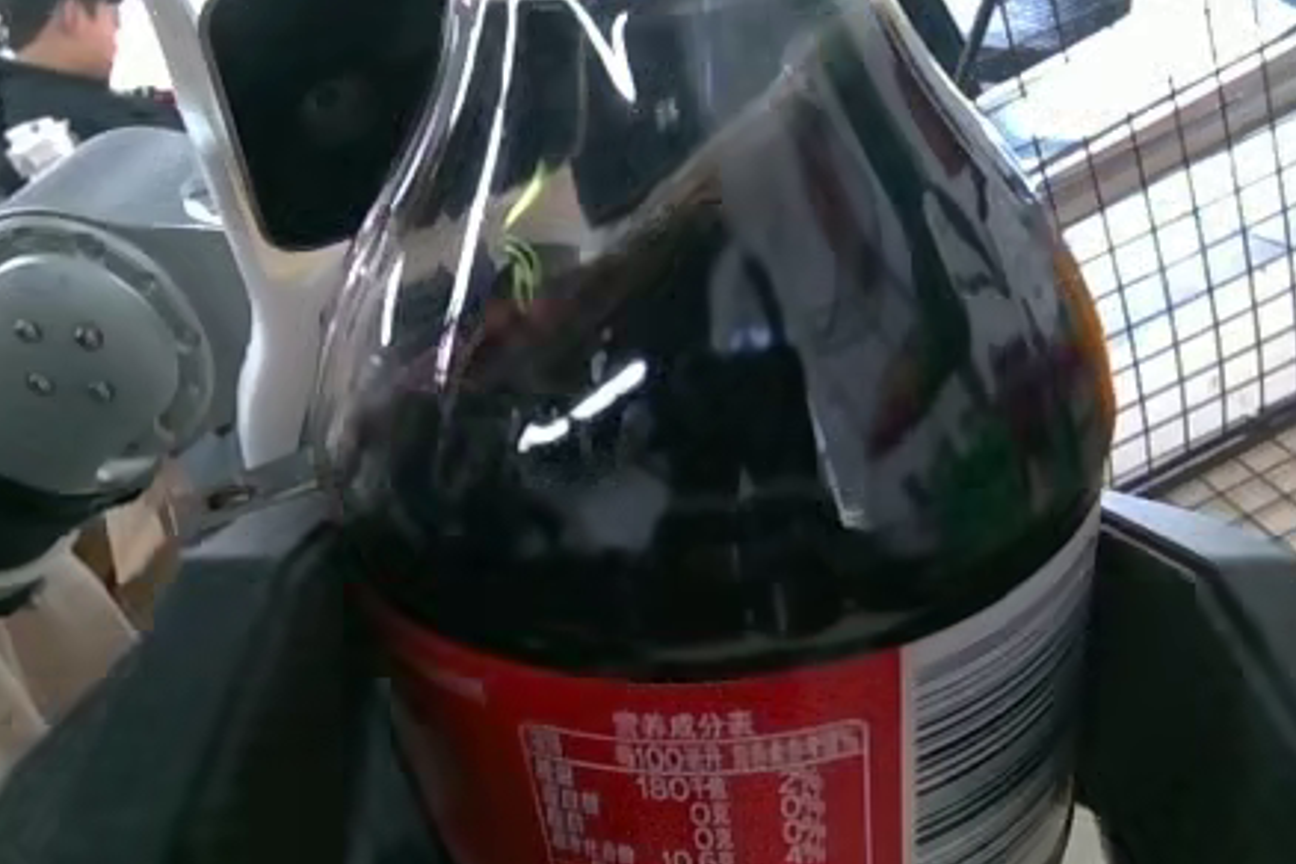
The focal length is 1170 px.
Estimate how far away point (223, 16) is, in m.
0.116
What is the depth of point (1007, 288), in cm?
7.2
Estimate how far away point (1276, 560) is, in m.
0.075
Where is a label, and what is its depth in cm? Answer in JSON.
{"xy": [788, 832], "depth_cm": 7.1}
